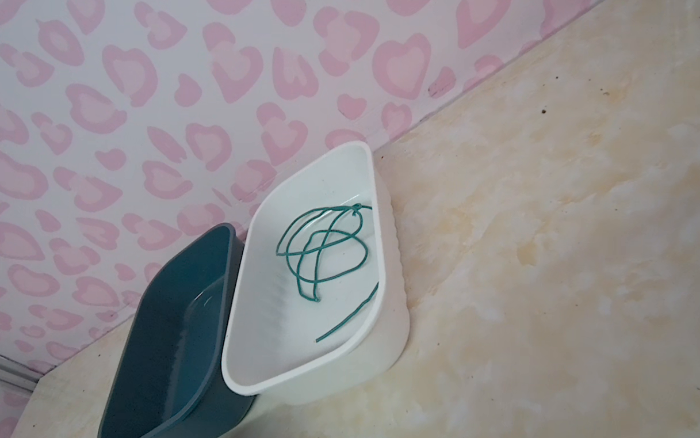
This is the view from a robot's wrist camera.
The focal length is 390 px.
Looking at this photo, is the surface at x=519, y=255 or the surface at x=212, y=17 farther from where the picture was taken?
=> the surface at x=212, y=17
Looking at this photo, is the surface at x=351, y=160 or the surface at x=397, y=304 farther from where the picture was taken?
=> the surface at x=351, y=160
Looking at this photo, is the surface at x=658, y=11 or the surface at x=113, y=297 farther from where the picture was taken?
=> the surface at x=113, y=297
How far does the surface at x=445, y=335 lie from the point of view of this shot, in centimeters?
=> 29.0 cm
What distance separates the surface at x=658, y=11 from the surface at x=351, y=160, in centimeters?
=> 31.7 cm
